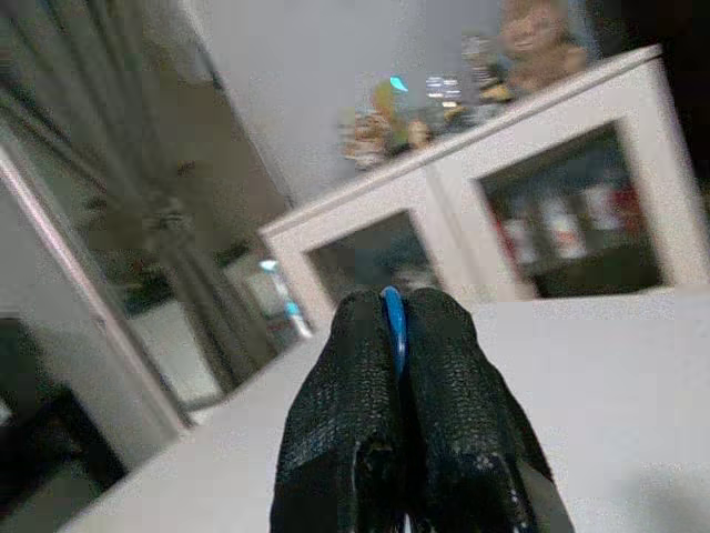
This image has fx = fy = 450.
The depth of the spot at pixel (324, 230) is 35.8 inches.
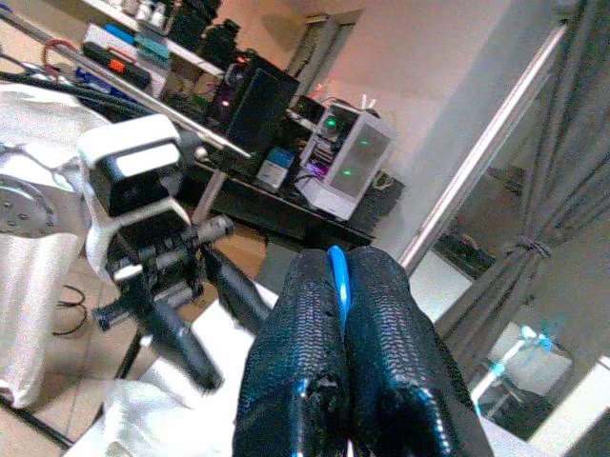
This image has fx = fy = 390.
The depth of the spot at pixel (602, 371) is 32.6 inches.
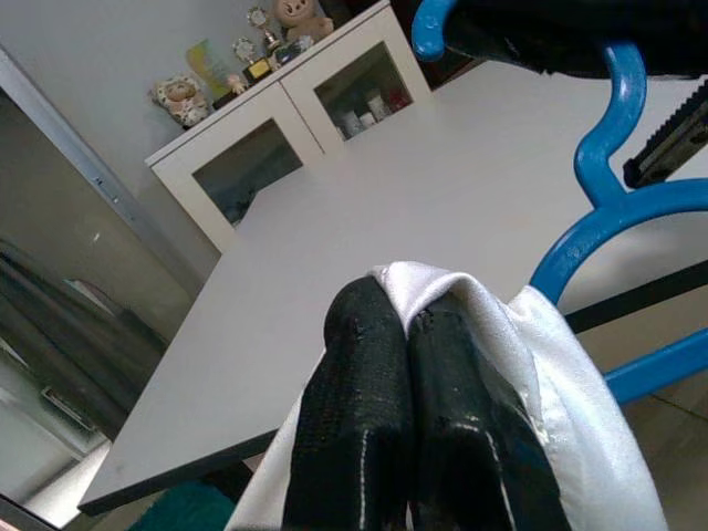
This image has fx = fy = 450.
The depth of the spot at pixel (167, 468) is 13.6 inches.
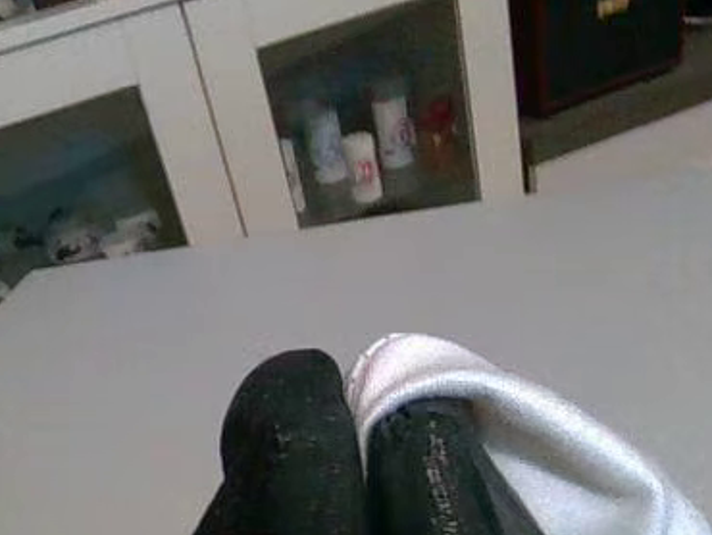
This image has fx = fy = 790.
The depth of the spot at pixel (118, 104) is 31.5 inches.
